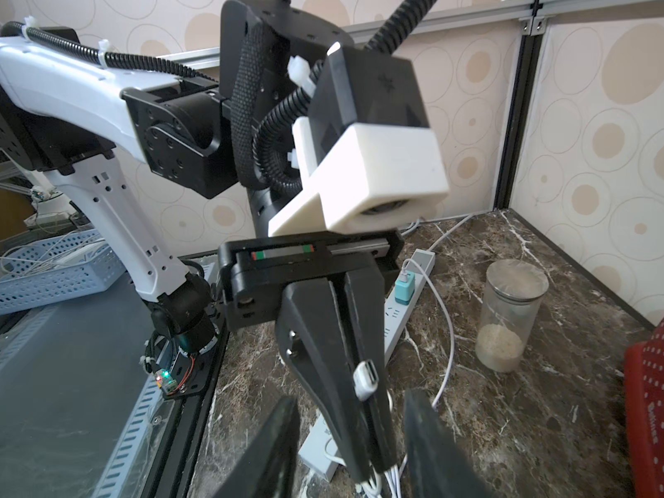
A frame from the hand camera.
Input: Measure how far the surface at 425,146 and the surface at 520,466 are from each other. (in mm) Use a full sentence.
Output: In the real scene, the surface at 425,146 and the surface at 520,466 are separated by 413 millimetres, point to point.
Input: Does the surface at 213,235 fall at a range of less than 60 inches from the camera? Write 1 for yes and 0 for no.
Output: 1
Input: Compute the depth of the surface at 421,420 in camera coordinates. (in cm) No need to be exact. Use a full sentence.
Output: In camera coordinates, the surface at 421,420 has a depth of 8 centimetres.
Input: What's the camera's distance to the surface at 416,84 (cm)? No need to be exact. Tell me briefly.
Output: The surface at 416,84 is at a depth of 8 centimetres.
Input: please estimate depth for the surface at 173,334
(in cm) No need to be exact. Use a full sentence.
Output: Seen from the camera, the surface at 173,334 lies at a depth of 48 centimetres.
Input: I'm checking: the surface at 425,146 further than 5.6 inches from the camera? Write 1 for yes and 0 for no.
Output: 0
